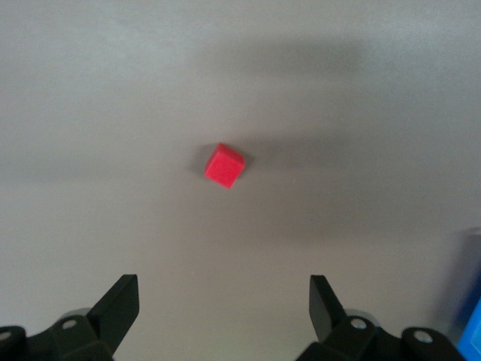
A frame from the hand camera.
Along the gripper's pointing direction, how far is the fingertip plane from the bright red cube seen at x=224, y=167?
178 mm

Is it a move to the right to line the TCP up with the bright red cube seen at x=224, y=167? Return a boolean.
false

